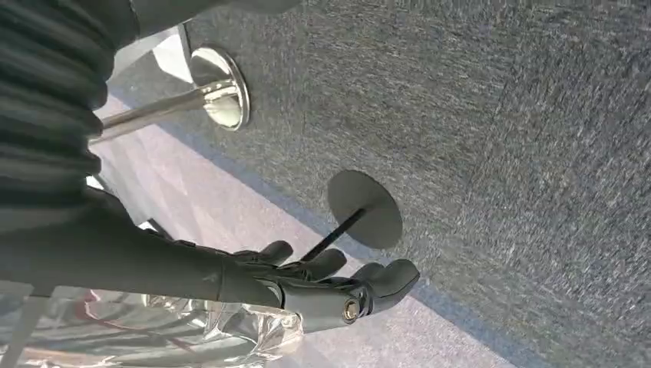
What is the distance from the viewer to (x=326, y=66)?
0.867 m

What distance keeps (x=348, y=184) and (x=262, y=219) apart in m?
0.604

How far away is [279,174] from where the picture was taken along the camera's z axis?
1.259 meters

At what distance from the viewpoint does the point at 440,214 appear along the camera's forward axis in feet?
2.818

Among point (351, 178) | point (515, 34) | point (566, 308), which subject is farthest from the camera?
point (351, 178)

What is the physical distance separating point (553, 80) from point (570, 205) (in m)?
0.247

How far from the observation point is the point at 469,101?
671 mm

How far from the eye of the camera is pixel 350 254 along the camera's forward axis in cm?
120.6

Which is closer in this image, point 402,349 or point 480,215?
point 480,215

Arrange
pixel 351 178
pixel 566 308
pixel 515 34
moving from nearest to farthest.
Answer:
pixel 515 34 < pixel 566 308 < pixel 351 178

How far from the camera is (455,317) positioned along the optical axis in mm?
1009

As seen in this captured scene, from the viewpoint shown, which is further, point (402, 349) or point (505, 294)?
point (402, 349)

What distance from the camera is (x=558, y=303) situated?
29.95 inches

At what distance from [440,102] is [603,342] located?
64.7 centimetres

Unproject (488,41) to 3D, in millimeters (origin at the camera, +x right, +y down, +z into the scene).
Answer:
(293, -262, 596)

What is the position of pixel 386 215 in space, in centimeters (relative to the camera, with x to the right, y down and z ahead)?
(17.8, 8.5, 99.1)

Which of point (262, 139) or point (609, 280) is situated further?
point (262, 139)

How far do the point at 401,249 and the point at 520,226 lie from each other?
1.206ft

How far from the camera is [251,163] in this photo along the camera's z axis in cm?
135.2

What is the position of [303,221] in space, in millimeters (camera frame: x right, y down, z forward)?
(-90, 136, 1304)

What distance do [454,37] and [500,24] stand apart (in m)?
0.084

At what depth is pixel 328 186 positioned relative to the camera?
109.9 cm

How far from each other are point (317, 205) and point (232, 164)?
0.495 metres
